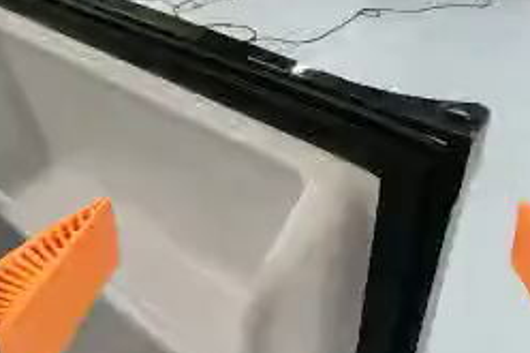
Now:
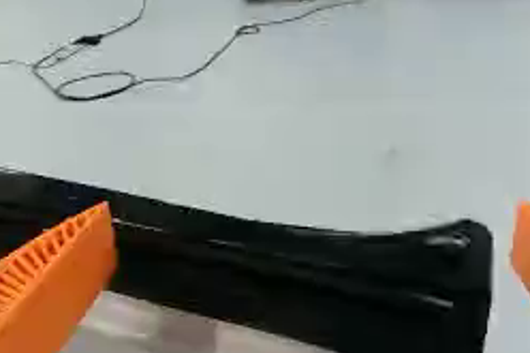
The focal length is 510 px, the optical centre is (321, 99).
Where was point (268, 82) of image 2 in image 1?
[376, 63]
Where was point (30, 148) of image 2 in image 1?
hidden
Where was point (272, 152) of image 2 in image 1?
hidden
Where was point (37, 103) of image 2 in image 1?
hidden
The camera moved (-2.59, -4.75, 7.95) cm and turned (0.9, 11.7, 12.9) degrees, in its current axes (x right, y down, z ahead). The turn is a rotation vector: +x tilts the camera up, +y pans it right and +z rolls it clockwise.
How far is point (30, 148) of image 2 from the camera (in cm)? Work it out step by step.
In image 1: hidden, so can't triangulate
Depth ≈ 173.3 cm
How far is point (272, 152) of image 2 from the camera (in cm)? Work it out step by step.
In image 1: hidden, so can't triangulate
Depth ≈ 165.5 cm
